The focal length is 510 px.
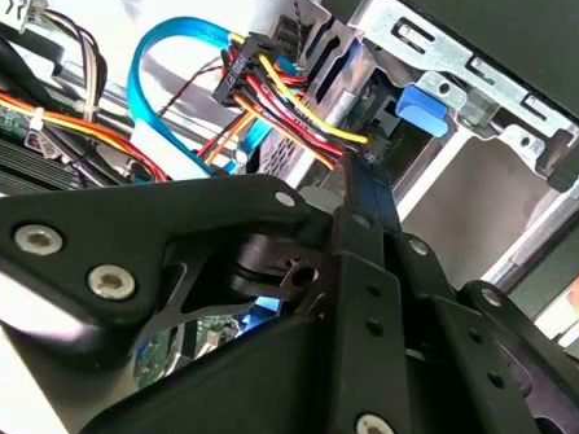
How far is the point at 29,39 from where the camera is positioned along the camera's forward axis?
29.0 centimetres

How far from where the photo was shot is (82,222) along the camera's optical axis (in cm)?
8.0

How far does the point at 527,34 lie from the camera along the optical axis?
0.133m

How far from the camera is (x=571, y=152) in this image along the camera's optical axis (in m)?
0.157

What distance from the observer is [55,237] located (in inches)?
2.97

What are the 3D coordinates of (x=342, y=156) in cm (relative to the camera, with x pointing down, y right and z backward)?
(-1.9, 1.7, -16.0)

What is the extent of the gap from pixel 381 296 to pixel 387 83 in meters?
0.095

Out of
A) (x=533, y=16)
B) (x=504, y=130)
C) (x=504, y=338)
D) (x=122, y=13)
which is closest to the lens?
(x=504, y=338)

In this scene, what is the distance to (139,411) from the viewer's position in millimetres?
62

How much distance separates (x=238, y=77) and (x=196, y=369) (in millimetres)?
108

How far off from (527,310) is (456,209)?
0.081m

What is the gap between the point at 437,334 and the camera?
95mm

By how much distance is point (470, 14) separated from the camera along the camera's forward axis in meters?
0.130

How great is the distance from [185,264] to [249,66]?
3.18 inches

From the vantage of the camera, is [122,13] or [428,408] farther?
[122,13]

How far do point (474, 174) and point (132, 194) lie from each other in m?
0.201

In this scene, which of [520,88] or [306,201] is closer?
[306,201]

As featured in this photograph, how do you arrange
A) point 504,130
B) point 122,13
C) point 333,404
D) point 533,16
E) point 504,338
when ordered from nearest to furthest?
point 333,404, point 504,338, point 533,16, point 504,130, point 122,13

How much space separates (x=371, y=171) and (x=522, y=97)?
0.049 m

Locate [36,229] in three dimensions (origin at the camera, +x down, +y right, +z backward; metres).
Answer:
(0.002, -0.036, -0.075)

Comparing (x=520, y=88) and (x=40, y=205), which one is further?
(x=520, y=88)

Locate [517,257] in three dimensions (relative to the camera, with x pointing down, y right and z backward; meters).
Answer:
(0.015, 0.083, -0.181)

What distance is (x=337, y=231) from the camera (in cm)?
11.7
